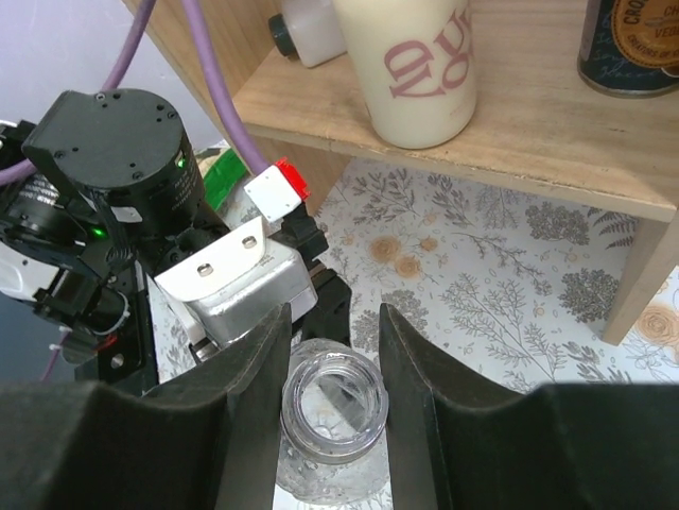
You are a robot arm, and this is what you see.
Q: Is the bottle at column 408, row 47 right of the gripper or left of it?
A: From what I can see, right.
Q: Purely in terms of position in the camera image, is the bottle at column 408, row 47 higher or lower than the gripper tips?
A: In the camera image, the bottle at column 408, row 47 appears higher than the gripper tips.
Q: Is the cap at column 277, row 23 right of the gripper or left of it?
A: From what I can see, left.
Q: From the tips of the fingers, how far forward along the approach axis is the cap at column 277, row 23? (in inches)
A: About 12.9 in, forward only.
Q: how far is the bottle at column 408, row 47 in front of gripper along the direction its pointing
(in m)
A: The bottle at column 408, row 47 is 0.156 m ahead.
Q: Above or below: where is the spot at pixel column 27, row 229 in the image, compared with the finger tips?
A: In the image, the spot at pixel column 27, row 229 is above the finger tips.
